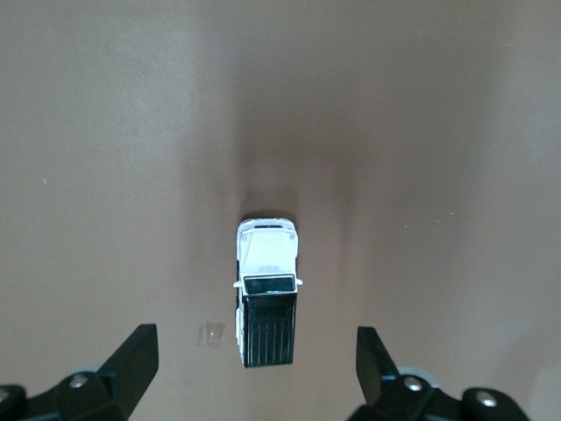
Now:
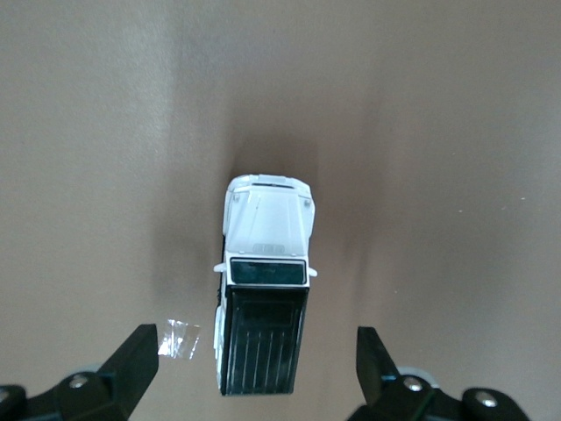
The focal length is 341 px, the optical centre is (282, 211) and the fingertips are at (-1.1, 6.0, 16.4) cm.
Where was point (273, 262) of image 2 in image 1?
[272, 277]
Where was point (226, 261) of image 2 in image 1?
[241, 279]
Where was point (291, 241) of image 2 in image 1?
[283, 262]
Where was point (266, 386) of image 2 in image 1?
[274, 360]
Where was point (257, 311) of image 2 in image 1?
[264, 311]
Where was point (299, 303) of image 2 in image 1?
[291, 304]
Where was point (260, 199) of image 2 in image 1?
[260, 237]
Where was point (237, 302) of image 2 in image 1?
[251, 306]
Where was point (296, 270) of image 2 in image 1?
[288, 281]
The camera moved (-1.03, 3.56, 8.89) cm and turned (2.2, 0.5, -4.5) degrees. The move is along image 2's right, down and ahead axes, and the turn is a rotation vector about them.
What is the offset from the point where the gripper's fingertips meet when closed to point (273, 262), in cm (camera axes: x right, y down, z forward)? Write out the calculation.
Match in image 1: (272, 277)
Lens distortion: small
Corrected for the turn = (272, 277) rotated by (-2.2, -0.5, 4.5) degrees = (263, 290)
Shift in y = 290 - 262 = 28 px
Pixels from centre = 290 - 211 = 79 px
Depth = (focal length × move down - pixels from centre × move ahead) / shift = (341 × 3.56 - 79 × 8.89) / 28 = (1213.96 - 702.31) / 28 = 511.65 / 28 = 18.3 cm
Right of the camera = (x - centre x) × depth / focal length = (273 - 282) × 18.3 / 341 = -0.5 cm
Down from the camera = (y - centre y) × depth / focal length = (262 - 211) × 18.3 / 341 = 2.7 cm
Offset = (right, down, depth) - fingertips = (-0.5, 2.7, 18.3) - (-1.1, 6.0, 16.4) = (0.6, -3.3, 1.9) cm
Would the fingertips close on that exact spot? no
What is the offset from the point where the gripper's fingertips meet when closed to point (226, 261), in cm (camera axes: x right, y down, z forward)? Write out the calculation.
Match in image 1: (241, 279)
Lens distortion: small
Corrected for the turn = (241, 279) rotated by (-2.2, -0.5, 4.5) degrees = (232, 289)
Shift in y = 289 - 261 = 28 px
Pixels from centre = 289 - 211 = 78 px
Depth = (focal length × move down - pixels from centre × move ahead) / shift = (341 × 3.56 - 78 × 8.89) / 28 = (1213.96 - 693.42) / 28 = 520.54 / 28 = 18.6 cm
Right of the camera = (x - centre x) × depth / focal length = (226 - 282) × 18.6 / 341 = -3.1 cm
Down from the camera = (y - centre y) × depth / focal length = (261 - 211) × 18.6 / 341 = 2.7 cm
Offset = (right, down, depth) - fingertips = (-3.1, 2.7, 18.6) - (-1.1, 6.0, 16.4) = (-2.0, -3.3, 2.2) cm
Would the fingertips close on that exact spot? no
